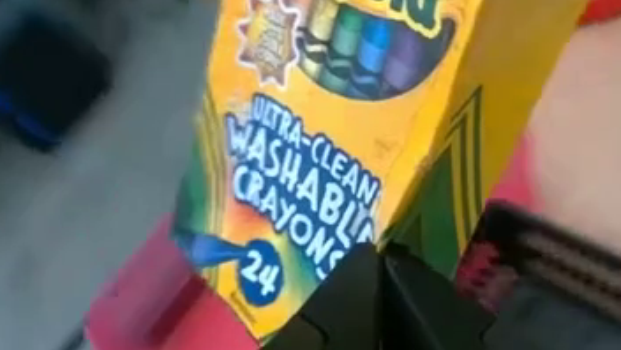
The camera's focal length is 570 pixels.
How far away does the crayon box at (359, 92) sit from the point where this was shot?
Options: 11 cm | 5 cm | 47 cm | 22 cm
-> 11 cm
How far away does the spot at pixel (25, 117) sit from the point where this was shot?
Options: 480 cm | 879 cm | 262 cm
-> 262 cm
How far away does the spot at pixel (491, 114) sit from the point where this was shot?
Options: 10 cm | 38 cm | 20 cm
-> 10 cm
